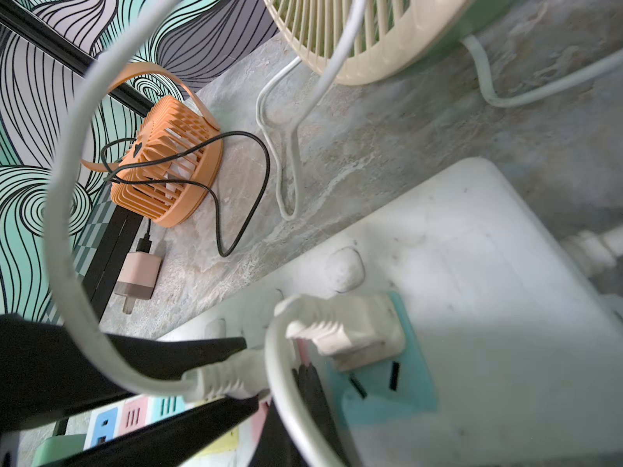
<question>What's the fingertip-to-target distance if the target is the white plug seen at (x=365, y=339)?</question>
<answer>~1.2 inches</answer>
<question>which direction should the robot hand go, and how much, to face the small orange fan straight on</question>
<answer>Left 4.9 inches, up 2.2 inches</answer>
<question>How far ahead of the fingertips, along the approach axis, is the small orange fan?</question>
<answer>~8.6 inches</answer>
